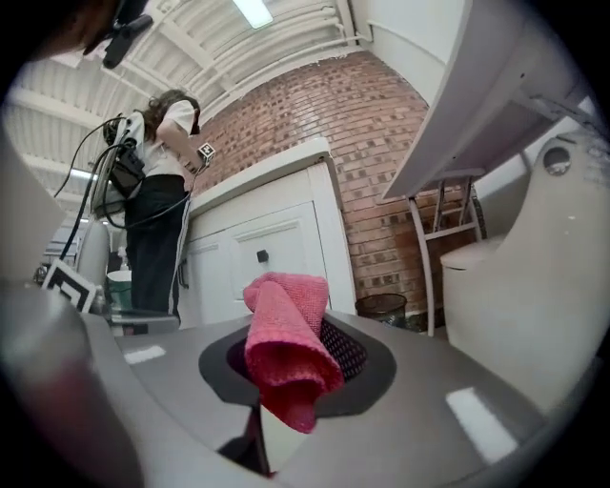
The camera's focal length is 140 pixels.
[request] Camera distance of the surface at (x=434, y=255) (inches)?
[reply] 23.0 inches
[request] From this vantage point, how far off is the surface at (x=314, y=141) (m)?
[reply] 0.304 metres
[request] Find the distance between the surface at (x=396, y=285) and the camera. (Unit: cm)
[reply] 65.7 centimetres
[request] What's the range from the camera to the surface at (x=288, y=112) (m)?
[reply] 0.932 metres
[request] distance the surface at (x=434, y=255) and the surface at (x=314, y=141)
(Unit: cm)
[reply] 75.8 centimetres
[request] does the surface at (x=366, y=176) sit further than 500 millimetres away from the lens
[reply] Yes
